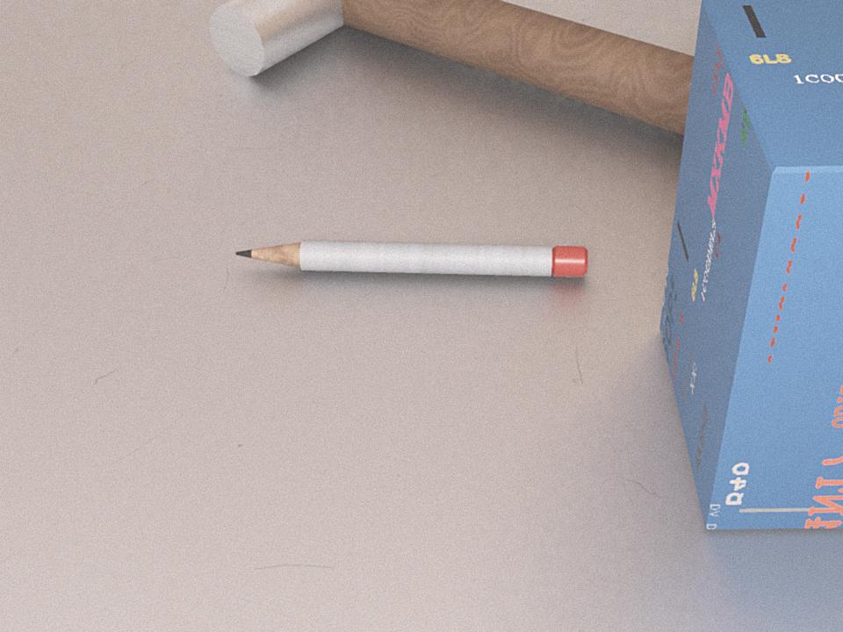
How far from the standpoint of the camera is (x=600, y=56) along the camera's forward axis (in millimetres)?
388

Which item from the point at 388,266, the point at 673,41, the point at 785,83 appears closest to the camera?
the point at 785,83

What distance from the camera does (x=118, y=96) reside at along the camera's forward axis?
0.422 metres

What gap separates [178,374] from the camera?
1.008ft

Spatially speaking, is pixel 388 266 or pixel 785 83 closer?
pixel 785 83

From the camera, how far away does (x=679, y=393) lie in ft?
0.948

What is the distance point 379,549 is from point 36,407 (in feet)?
0.328

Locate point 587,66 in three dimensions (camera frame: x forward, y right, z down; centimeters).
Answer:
(39.0, 5.4, -8.2)

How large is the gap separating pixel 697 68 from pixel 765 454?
0.279 feet

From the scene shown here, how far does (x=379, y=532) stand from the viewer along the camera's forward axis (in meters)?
0.264

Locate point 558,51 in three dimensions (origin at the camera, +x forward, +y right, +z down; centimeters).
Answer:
(39.5, 4.6, -8.8)

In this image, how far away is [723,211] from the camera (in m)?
0.239

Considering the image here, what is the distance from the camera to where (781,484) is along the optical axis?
25.2cm

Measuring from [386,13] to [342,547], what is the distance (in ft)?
0.769

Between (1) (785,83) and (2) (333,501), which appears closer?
(1) (785,83)

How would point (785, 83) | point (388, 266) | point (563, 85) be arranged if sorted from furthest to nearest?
point (563, 85) → point (388, 266) → point (785, 83)

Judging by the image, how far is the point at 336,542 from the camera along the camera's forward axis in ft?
0.861

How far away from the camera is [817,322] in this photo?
22.3cm

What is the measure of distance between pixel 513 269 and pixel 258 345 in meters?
0.074

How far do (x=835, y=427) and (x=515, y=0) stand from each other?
0.921 ft

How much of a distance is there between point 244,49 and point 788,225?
26.2 cm

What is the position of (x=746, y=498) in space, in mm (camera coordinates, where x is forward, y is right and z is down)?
(255, 70, 39)

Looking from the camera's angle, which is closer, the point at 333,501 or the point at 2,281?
the point at 333,501
